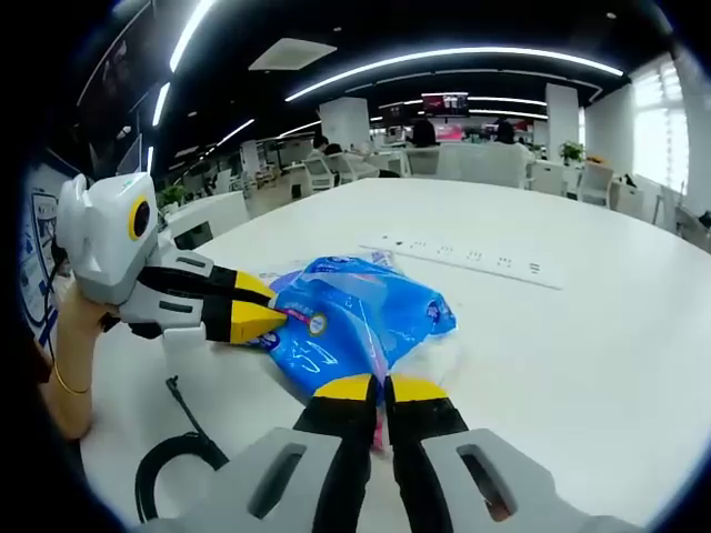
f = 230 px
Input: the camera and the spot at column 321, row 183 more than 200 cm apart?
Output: Yes
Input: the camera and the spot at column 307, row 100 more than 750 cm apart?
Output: No
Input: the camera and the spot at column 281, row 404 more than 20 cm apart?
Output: No
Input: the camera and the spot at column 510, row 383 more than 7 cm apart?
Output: Yes
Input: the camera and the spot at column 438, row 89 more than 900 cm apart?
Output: No
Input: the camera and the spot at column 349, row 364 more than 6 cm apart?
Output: Yes
